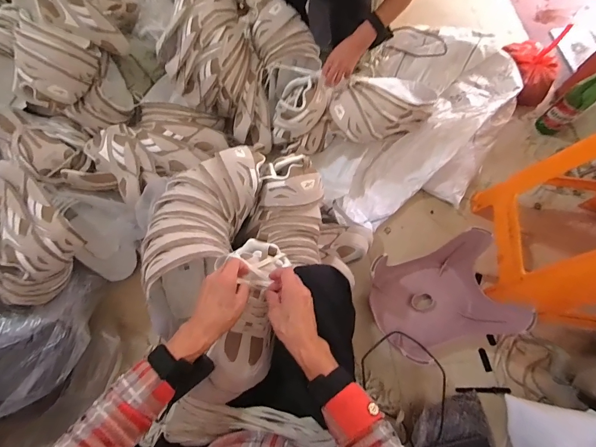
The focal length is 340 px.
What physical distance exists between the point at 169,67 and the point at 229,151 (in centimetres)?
42.8

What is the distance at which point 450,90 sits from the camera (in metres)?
1.076

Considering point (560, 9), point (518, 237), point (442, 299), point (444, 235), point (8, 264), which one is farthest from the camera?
point (560, 9)

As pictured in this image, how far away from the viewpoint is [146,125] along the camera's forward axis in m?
0.894

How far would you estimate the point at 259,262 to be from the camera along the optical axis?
56.3 cm

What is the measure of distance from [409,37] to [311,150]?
0.529 metres

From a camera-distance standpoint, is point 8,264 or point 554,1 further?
point 554,1

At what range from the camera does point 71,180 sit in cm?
81.2

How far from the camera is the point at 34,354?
72.8 cm

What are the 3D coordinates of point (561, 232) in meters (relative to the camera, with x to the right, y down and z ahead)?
(0.792, 0.027, 1.063)

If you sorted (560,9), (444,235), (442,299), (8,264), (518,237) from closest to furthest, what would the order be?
(8,264), (518,237), (442,299), (444,235), (560,9)

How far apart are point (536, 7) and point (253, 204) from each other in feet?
4.893

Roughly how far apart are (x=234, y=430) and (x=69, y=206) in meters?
0.698

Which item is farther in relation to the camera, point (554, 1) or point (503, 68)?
point (554, 1)

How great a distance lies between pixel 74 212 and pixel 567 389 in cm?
137.2

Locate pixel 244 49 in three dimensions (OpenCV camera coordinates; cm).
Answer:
(-14.5, -46.7, 89.2)

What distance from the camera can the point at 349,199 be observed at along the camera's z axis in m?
1.006

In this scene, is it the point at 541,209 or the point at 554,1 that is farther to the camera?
the point at 554,1

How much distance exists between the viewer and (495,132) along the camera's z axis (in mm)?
1101

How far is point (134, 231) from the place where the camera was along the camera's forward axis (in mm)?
838

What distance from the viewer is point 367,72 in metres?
1.110

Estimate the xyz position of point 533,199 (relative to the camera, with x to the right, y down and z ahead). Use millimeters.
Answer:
(739, -77, 1105)

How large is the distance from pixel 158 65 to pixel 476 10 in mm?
1267
